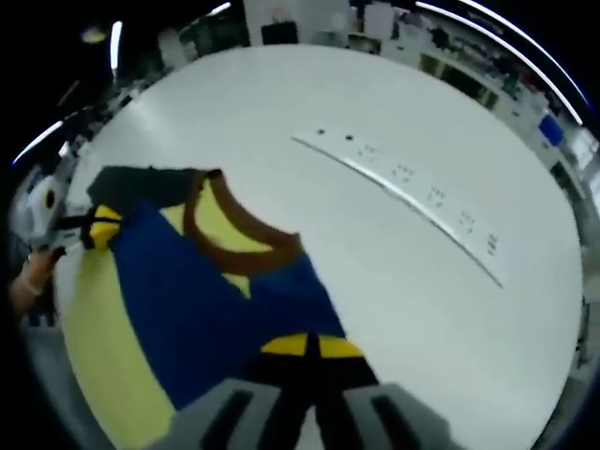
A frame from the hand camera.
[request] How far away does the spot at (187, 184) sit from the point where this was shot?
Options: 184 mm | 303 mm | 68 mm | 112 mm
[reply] 184 mm
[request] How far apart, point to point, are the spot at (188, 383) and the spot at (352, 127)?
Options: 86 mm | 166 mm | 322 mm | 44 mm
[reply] 322 mm
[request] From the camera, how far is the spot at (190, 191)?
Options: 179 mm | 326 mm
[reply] 179 mm
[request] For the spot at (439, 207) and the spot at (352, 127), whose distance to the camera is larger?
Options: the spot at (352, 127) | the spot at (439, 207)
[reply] the spot at (352, 127)
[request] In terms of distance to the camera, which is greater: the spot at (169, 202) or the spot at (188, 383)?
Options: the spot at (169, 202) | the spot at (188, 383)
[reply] the spot at (169, 202)
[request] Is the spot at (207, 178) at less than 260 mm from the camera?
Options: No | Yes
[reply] Yes
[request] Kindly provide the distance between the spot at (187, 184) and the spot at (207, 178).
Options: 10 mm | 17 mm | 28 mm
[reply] 28 mm
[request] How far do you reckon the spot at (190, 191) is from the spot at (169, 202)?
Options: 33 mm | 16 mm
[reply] 33 mm
